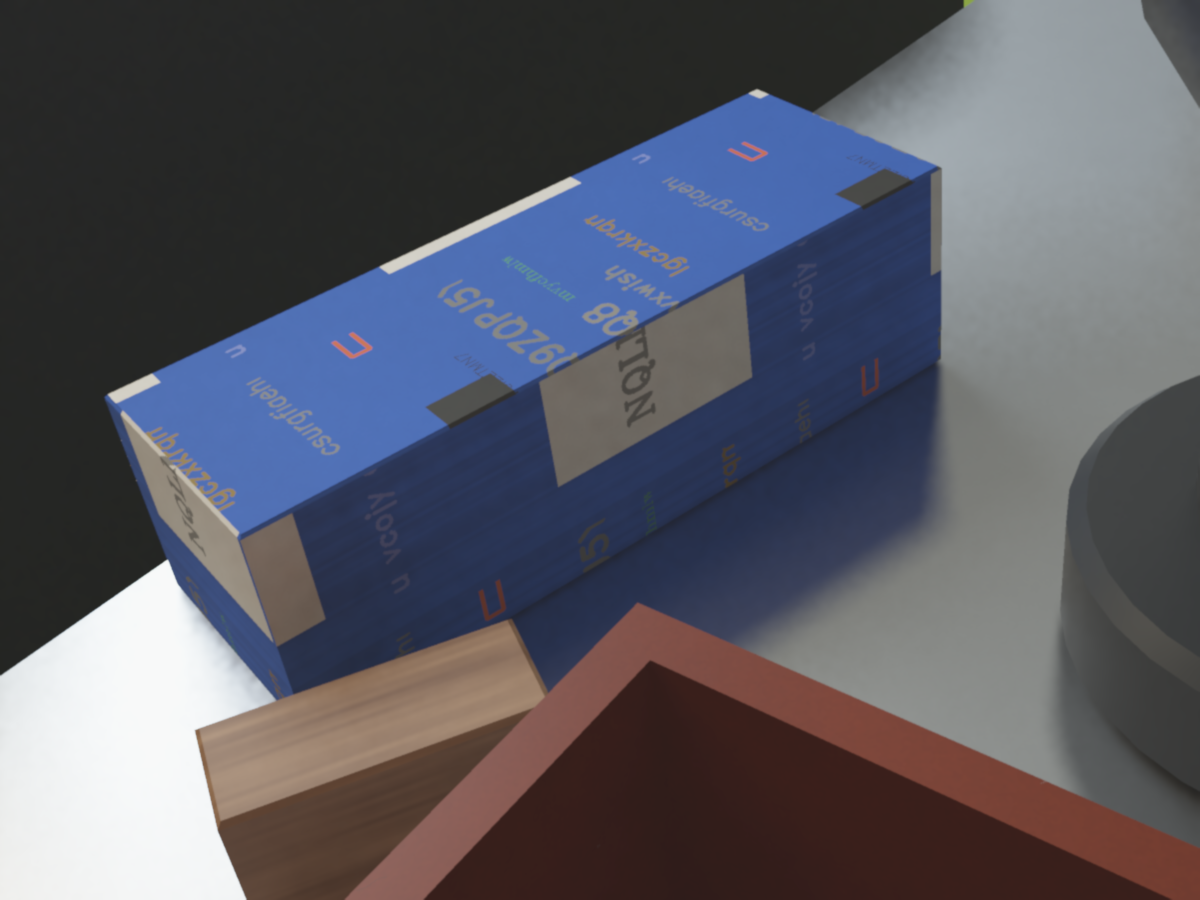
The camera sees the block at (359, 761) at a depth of 31.7 cm.
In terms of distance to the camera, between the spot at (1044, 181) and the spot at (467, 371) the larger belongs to the spot at (1044, 181).
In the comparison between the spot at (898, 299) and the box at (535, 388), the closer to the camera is the box at (535, 388).
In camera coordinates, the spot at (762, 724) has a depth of 20.2 cm.
